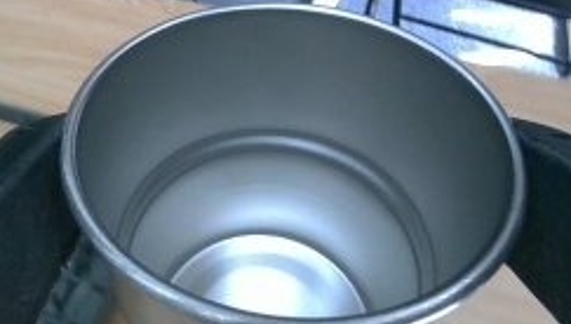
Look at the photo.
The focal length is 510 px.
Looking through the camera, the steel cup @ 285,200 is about 139 mm away.
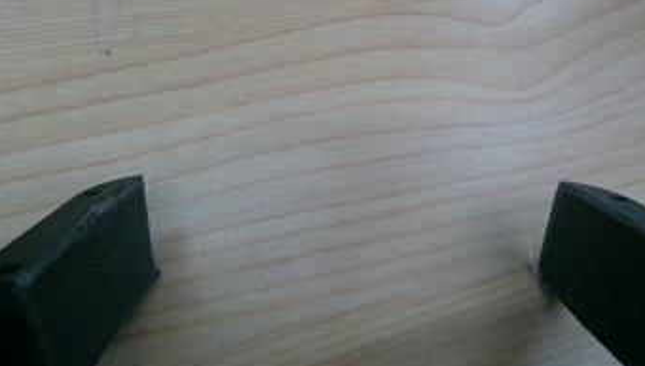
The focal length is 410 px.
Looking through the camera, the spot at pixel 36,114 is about 109 mm away.
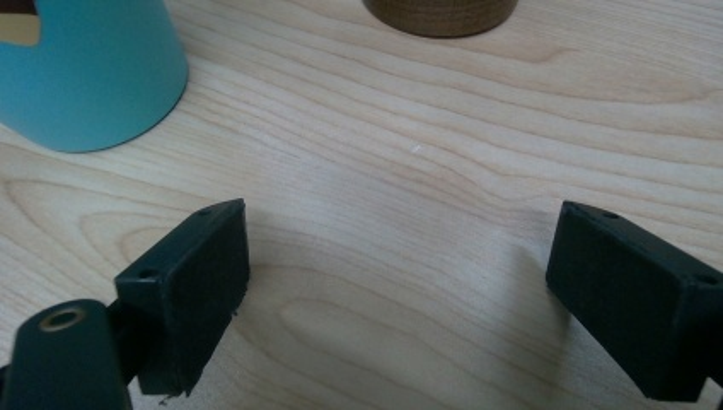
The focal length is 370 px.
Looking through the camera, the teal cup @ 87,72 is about 98 mm away.
